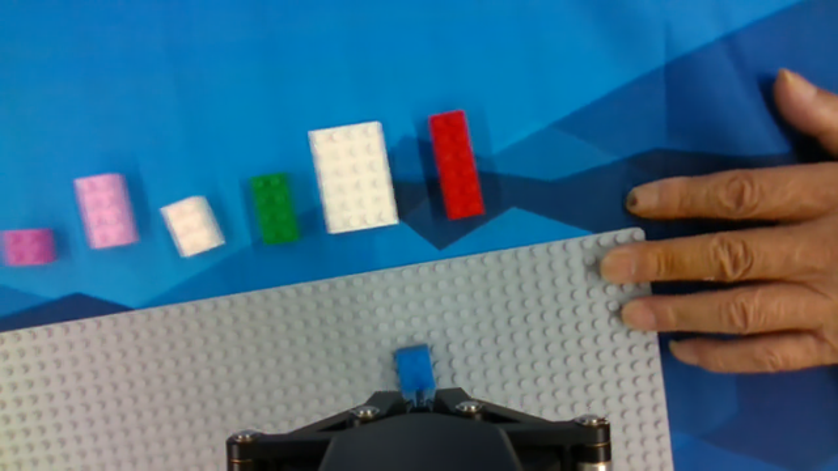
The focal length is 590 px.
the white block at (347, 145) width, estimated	3 cm
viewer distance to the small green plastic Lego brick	27 cm
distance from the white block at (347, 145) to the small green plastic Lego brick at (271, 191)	4 cm
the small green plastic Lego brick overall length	3 cm
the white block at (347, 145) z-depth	28 cm
